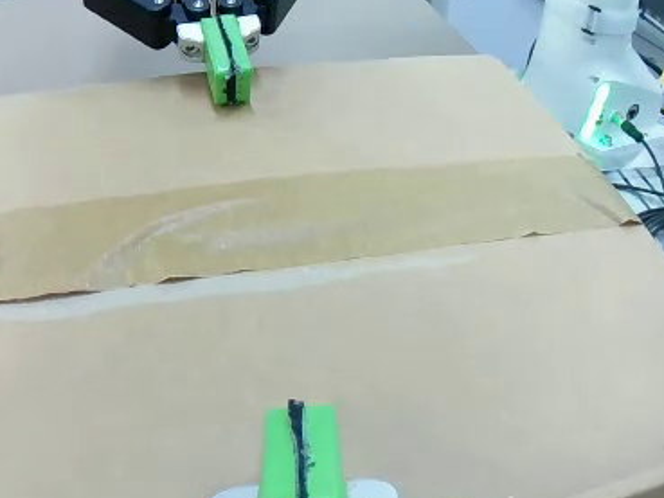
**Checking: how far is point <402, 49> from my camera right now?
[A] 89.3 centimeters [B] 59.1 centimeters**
B

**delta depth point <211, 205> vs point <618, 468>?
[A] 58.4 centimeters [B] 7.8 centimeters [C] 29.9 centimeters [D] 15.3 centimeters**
B

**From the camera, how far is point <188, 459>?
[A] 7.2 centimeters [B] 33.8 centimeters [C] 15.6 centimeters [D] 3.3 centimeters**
C

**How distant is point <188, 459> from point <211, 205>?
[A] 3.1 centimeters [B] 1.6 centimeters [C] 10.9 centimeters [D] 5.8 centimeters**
C

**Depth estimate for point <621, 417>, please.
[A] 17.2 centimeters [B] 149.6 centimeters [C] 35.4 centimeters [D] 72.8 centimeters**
A

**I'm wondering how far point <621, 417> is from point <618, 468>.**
1.6 centimeters

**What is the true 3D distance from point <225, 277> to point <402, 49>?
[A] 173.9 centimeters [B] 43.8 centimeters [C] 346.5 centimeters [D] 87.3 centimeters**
B

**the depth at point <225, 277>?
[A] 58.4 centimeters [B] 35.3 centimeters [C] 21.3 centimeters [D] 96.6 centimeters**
C

